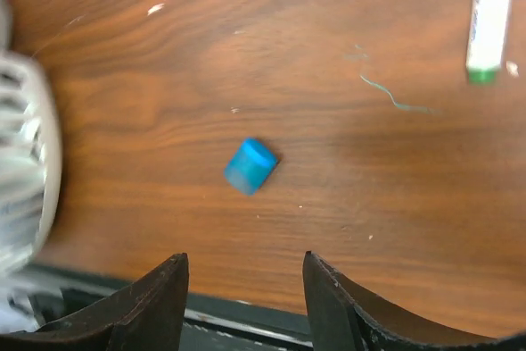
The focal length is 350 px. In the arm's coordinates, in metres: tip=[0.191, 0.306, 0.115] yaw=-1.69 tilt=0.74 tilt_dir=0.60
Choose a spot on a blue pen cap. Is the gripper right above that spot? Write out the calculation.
Blue pen cap: pixel (253, 161)
Going straight down, the gripper lands at: (324, 204)
Gap right in the picture: about -0.041 m
Gap up in the picture: about 0.026 m
Picture right, in the arm's axes = (cos(yaw), sin(yaw)) = (cos(-1.69), sin(-1.69)) = (-0.119, -0.993)
Picture up, in the arm's axes = (-sin(yaw), cos(yaw)) = (0.993, -0.119)
Move = gap right * picture right + gap up * picture up = -0.041 * (-0.119, -0.993) + 0.026 * (0.993, -0.119) = (0.031, 0.038) m
Target = tip + move = (0.191, 0.306) + (0.031, 0.038) = (0.222, 0.344) m
Distance to move = sqrt(0.031^2 + 0.038^2) = 0.049 m
Lined up (within 0.02 m)? 0.049 >= 0.02, so no
